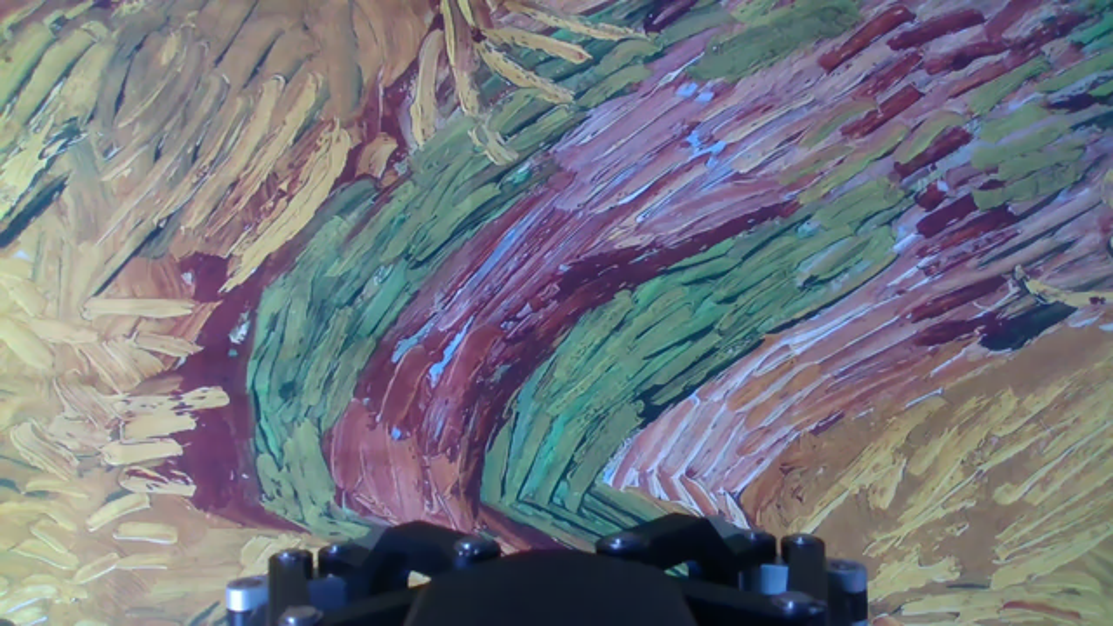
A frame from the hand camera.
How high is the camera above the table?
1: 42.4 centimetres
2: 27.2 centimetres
1
